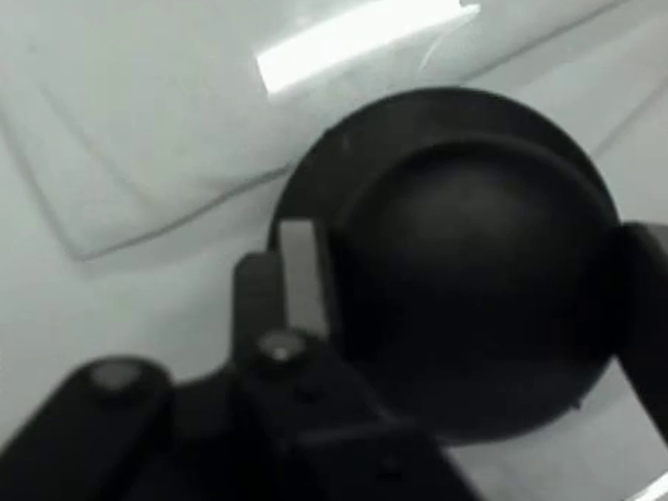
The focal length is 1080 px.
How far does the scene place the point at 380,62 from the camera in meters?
0.213

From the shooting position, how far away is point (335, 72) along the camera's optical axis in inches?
8.37

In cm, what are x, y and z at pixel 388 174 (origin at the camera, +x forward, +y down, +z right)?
(16.1, -1.2, 0.8)

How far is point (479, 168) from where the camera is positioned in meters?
0.161

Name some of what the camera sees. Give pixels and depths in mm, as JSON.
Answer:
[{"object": "black knob", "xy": [485, 285], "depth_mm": 160}]

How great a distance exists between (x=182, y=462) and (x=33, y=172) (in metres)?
0.111

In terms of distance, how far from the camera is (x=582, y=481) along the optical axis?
0.229m

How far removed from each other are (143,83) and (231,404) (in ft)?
0.341

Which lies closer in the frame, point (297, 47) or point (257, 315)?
point (257, 315)

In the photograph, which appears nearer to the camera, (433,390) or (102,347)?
(433,390)

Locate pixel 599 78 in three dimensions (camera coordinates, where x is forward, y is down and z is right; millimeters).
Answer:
(221, -35, 54)

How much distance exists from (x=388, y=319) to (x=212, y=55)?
0.078 meters

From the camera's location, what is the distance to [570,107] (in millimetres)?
222

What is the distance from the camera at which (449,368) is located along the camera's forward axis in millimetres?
161

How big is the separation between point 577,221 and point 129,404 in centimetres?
7.9

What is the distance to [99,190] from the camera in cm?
21.2

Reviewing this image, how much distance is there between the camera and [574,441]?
8.97 inches

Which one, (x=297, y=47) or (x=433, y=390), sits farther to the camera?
(x=297, y=47)
